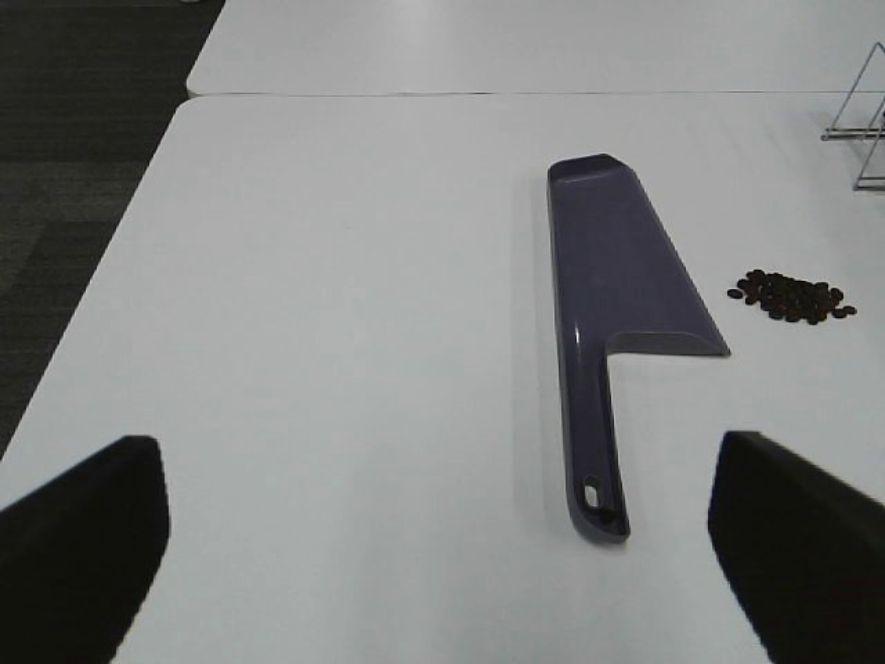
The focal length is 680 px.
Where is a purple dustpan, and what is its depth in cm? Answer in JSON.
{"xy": [622, 262], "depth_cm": 50.6}
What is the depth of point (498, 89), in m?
0.67
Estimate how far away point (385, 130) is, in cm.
62.5
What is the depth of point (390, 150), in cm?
60.6
